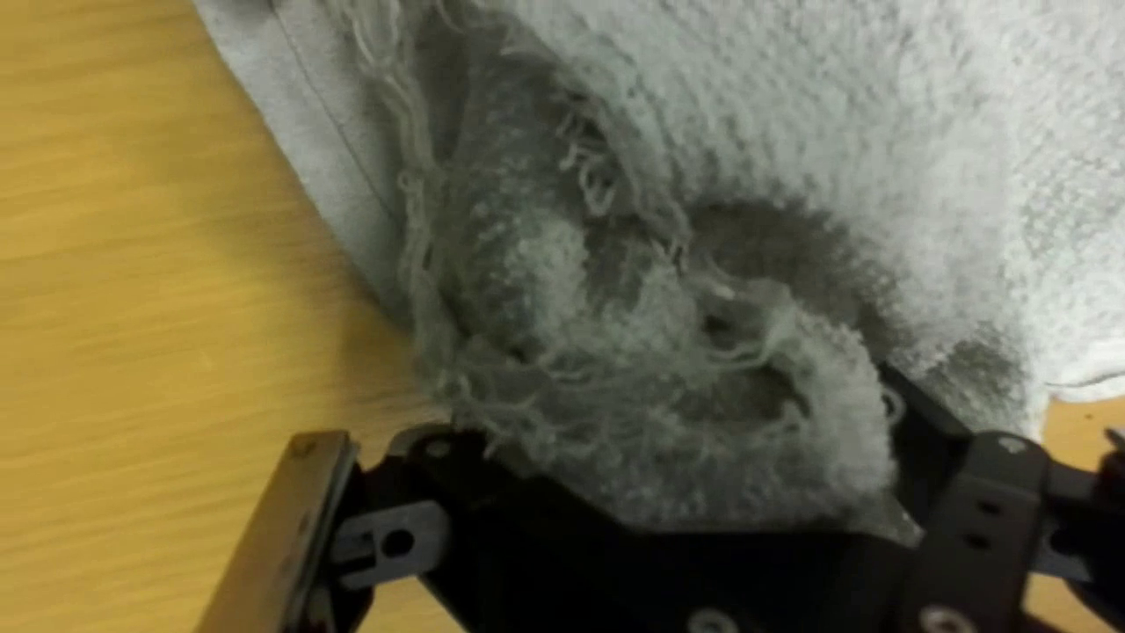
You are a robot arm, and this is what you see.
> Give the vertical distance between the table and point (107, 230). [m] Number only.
0.000
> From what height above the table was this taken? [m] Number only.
0.164
